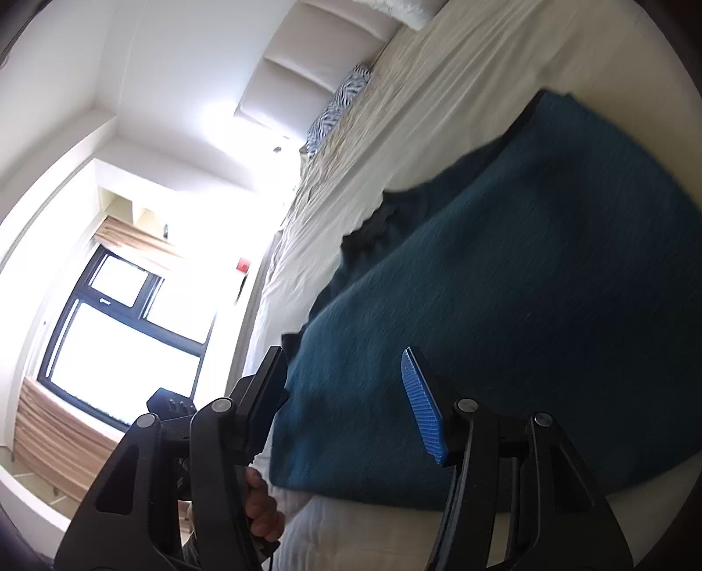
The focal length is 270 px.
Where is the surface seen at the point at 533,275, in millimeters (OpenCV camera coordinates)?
(102, -4, 120)

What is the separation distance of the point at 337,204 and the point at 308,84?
1267 millimetres

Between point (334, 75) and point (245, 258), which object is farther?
point (245, 258)

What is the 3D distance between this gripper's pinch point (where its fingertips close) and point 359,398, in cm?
11.3

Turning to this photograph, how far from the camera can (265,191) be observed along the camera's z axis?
2.22m

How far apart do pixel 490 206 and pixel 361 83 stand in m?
1.27

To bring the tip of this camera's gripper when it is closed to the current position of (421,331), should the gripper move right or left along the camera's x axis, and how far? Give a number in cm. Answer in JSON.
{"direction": "right", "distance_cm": 5.3}

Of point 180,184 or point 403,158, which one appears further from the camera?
point 180,184

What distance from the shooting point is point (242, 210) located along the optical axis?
2126 mm

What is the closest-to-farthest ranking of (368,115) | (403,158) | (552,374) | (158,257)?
(552,374), (403,158), (368,115), (158,257)

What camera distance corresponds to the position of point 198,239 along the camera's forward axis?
229.4 cm

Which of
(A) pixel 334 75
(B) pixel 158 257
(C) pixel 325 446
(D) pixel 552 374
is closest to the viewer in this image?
(D) pixel 552 374

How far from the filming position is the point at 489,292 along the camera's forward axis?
145 millimetres

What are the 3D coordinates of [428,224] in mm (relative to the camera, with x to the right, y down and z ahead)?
(72, -51, 223)

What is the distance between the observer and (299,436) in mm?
291

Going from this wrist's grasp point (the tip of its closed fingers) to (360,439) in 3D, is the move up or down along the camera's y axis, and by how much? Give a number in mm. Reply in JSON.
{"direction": "down", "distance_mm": 93}

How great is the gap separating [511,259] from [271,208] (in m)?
2.37

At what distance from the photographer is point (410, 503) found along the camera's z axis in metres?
0.13

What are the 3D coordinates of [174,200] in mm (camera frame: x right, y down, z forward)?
(-1431, -693, 1855)

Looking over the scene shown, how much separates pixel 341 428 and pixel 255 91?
187.6 cm

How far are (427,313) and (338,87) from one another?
5.142 feet

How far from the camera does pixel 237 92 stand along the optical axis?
1466mm

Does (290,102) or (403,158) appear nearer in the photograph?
(403,158)

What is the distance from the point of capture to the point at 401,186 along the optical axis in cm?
33.0

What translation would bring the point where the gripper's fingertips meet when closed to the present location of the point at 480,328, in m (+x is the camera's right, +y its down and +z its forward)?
(0.078, -0.010, 0.013)

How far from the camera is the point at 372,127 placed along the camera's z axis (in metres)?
0.60

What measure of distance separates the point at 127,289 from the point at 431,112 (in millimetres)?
2997
